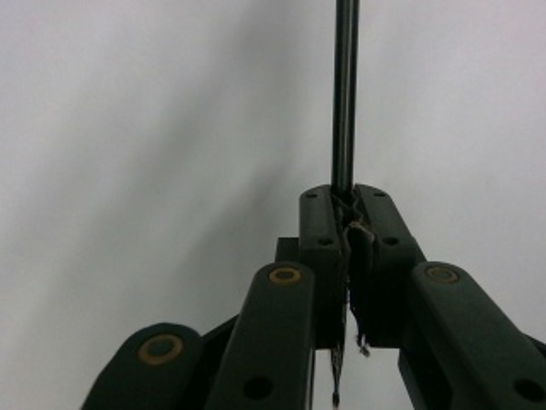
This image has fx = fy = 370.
* **measured depth of the spot at pixel column 156, row 294:** 161 mm
* **distance from the spot at pixel column 396, row 111 to the spot at pixel column 294, row 301:** 103 mm
* **lens-to-spot at pixel column 28, row 260 distance:** 167 mm
* **measured depth of the spot at pixel column 538, row 207:** 138 mm
* **the spot at pixel column 447, row 86 range from camera:** 138 mm
* **line length the spot at pixel column 0, row 115 to the spot at pixel column 28, row 260:** 61 mm
* **distance the spot at pixel column 538, row 207 to the spot at pixel column 447, row 86:** 60 mm
